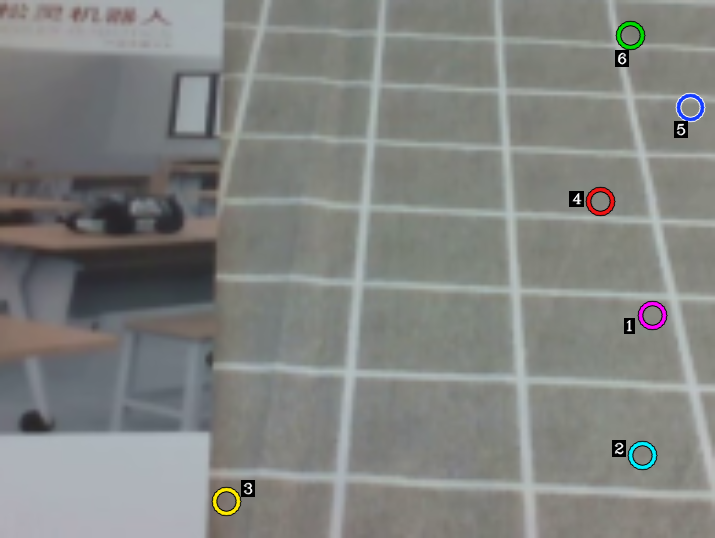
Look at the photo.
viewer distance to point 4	407 millimeters.
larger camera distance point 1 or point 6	Point 6.
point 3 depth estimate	307 millimeters.
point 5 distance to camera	453 millimeters.
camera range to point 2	324 millimeters.
